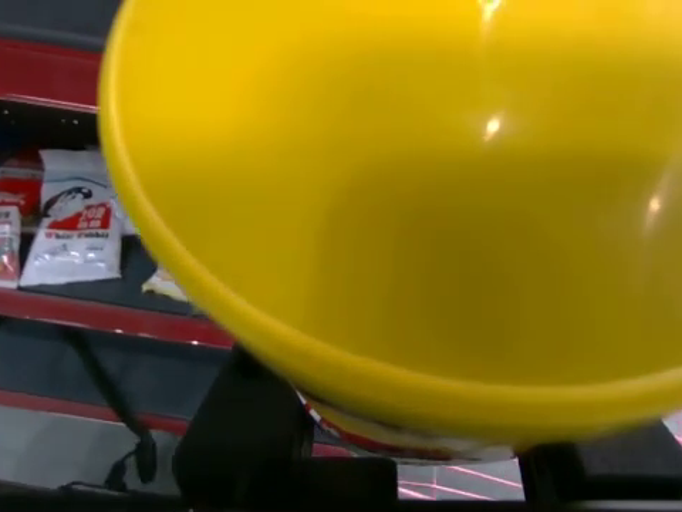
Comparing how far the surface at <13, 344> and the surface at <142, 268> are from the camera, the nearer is the surface at <142, 268>.
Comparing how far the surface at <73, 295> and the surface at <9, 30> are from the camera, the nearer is the surface at <9, 30>.
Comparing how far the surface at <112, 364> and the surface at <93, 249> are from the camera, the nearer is the surface at <93, 249>.
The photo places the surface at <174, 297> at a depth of 68.0 cm.
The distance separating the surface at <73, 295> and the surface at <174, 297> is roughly 14.6 cm.
